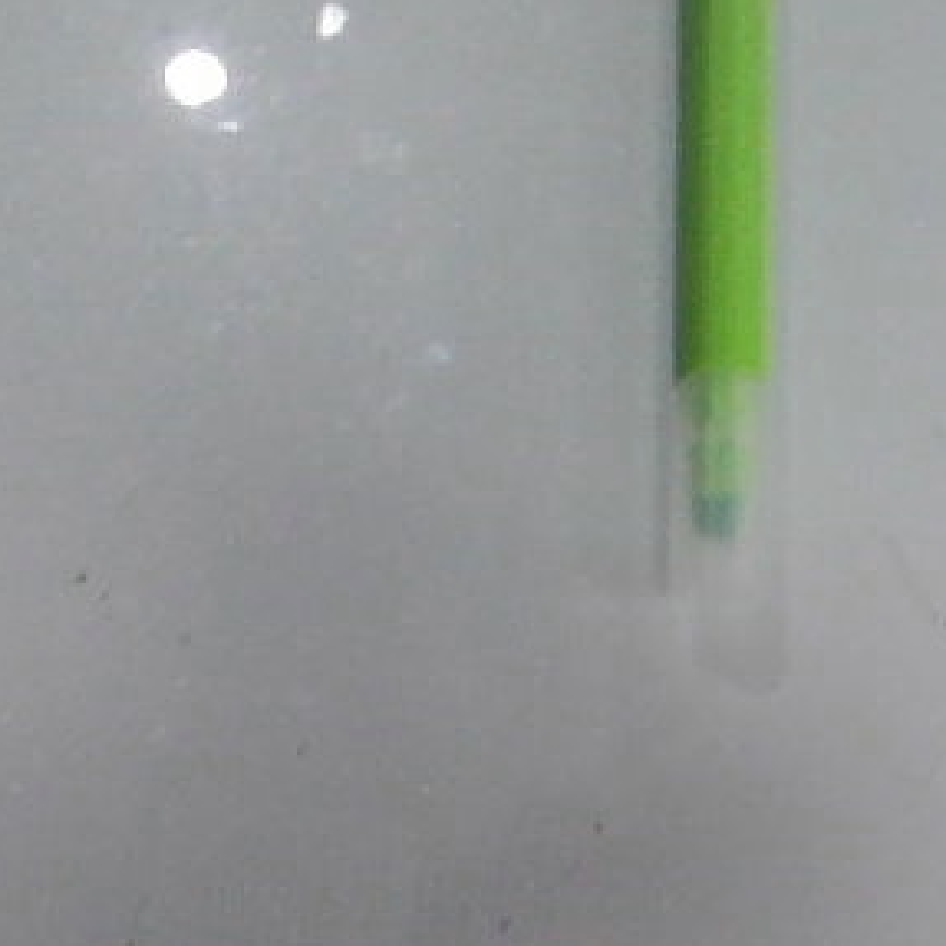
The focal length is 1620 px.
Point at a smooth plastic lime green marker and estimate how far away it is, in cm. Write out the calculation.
Pixel: (720, 232)
Edges: (676, 240), (765, 240)
Apparent span = 765 − 676 = 89 px
Actual span ≈ 1.6 cm
Distance = focal length × actual span / apparent span = 1620 × 1.6 / 89 = 29.1 cm
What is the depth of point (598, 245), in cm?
28.9
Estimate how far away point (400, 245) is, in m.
0.289
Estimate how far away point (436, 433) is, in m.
0.284
